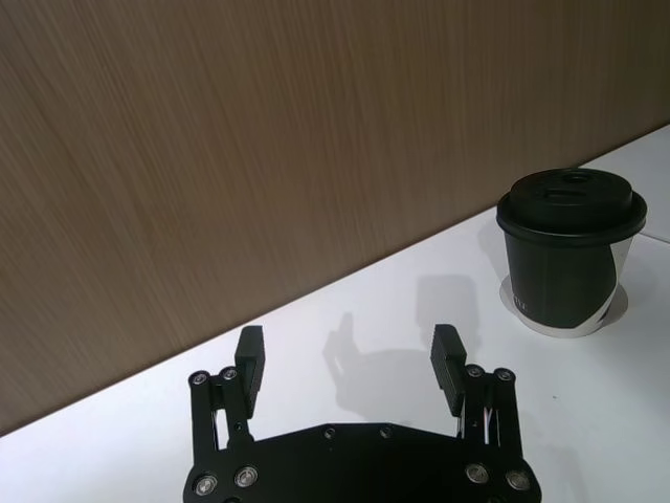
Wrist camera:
The spot at (613, 312) appears at a camera distance of 310 millimeters.
The estimated depth of the spot at (203, 206) from the camera is 340 millimeters.
Along the camera's viewing axis, the spot at (538, 410) is 254 millimeters out.
Comparing how far the spot at (98, 417) and the spot at (239, 473) are from the camera, the farther is the spot at (98, 417).
The spot at (403, 223) appears at a camera distance of 448 millimeters.
